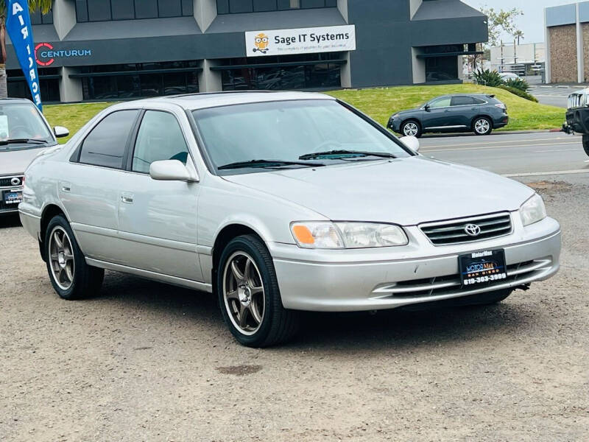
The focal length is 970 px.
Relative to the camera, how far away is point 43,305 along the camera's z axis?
782 centimetres

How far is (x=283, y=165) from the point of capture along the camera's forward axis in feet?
21.3

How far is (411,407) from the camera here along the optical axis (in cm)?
468

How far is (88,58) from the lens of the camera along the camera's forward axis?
54.8 m

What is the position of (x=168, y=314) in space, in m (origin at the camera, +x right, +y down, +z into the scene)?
(-0.94, 0.70, 7.24)

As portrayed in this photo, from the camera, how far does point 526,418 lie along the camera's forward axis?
4418 mm

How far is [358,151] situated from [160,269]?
163 cm

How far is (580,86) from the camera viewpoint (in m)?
77.2

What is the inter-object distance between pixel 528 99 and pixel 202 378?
43.8 metres

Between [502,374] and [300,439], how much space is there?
1372 millimetres

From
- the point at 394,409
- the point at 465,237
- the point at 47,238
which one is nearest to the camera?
the point at 394,409

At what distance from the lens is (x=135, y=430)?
4.56 meters

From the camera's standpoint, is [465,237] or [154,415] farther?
[465,237]

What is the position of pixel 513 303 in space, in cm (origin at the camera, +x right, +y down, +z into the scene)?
(157, 59, 696)

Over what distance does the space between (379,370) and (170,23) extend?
5202cm

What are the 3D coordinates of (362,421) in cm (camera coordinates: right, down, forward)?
(32, 93, 452)

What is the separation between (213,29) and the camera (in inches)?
2152

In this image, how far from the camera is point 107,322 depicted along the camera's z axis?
7.11m

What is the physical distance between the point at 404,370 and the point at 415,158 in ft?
7.00

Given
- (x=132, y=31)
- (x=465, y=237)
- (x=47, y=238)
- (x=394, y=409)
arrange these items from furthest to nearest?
(x=132, y=31), (x=47, y=238), (x=465, y=237), (x=394, y=409)

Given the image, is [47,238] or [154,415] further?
[47,238]

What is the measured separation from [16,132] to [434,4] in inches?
1723

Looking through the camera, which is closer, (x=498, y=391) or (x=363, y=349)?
(x=498, y=391)
